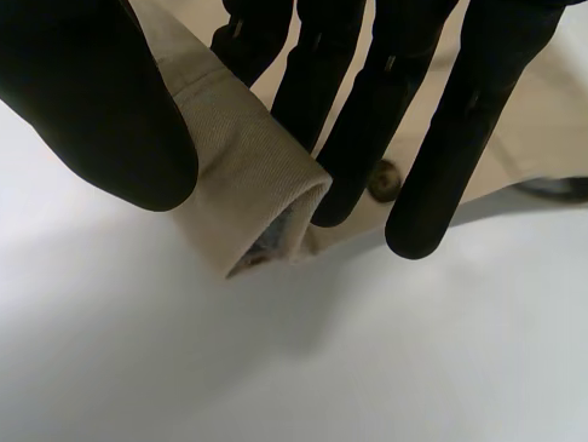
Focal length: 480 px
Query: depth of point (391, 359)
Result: Approximately 20.3 centimeters
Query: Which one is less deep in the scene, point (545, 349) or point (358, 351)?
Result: Point (358, 351)
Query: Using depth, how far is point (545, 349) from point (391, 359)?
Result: Approximately 10.4 centimeters
